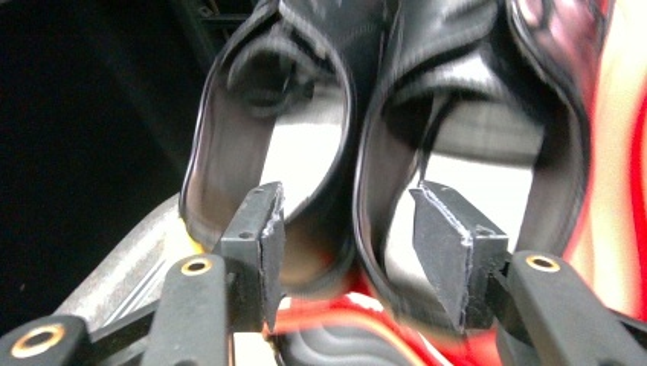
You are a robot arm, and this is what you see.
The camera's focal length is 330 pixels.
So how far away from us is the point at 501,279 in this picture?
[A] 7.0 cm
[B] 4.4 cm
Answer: A
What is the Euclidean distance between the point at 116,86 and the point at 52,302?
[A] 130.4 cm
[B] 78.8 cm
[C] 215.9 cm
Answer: B
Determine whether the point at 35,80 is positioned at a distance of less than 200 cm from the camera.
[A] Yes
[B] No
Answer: A
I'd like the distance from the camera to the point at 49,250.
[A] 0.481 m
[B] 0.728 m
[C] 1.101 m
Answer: C
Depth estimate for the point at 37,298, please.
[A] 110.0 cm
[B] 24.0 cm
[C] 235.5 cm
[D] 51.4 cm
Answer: A
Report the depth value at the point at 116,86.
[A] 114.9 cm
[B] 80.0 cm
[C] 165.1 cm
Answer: A
